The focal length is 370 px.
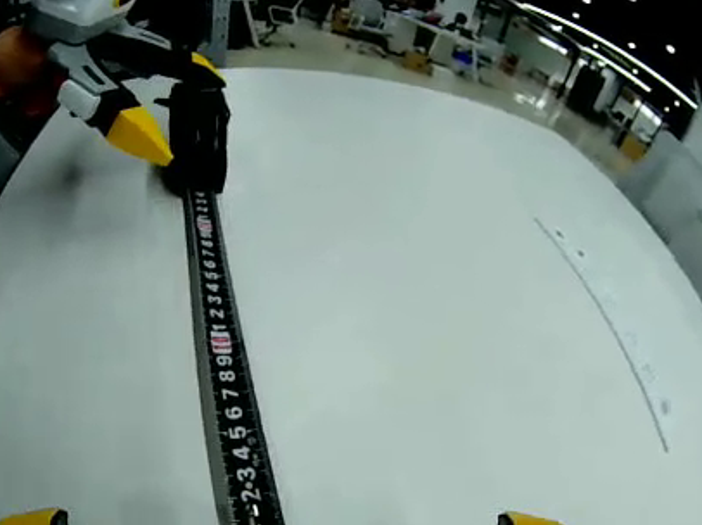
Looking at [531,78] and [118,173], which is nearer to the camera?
[118,173]

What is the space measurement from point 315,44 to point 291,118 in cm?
389.3

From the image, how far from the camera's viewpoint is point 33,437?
11.3cm

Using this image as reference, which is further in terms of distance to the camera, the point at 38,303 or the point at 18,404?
the point at 38,303

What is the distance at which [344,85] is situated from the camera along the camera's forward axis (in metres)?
0.567

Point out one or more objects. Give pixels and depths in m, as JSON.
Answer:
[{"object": "blade", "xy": [232, 382], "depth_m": 0.160}]

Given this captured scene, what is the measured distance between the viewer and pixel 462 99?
2.436 feet

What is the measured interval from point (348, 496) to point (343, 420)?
40mm

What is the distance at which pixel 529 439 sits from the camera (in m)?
0.197

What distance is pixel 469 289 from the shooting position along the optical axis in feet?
0.904

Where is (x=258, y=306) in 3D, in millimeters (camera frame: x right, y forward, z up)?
(-54, 209, -26)

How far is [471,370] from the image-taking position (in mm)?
220

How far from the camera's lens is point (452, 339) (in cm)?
23.4

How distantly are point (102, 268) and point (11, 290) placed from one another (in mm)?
71

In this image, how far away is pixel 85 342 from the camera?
6.27 inches

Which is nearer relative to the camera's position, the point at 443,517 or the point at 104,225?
the point at 443,517

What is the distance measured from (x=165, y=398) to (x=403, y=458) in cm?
12.6

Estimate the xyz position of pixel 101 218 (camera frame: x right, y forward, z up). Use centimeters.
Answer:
(-18.2, 22.8, 4.2)
